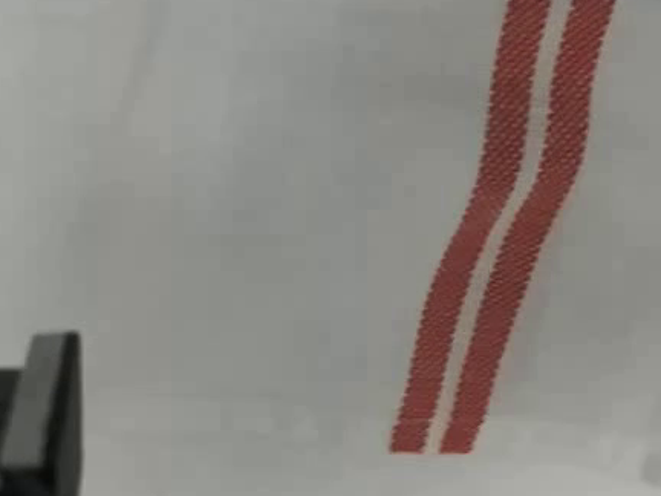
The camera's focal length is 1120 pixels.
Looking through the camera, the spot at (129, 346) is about 12.8 in away.
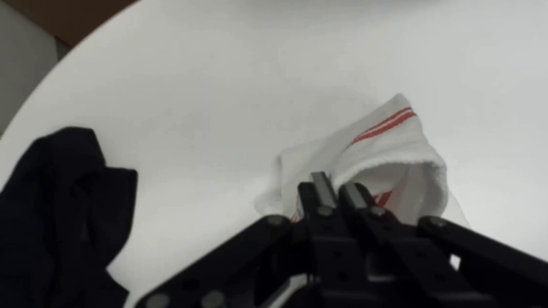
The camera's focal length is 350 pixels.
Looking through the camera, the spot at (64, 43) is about 68.1 in away.
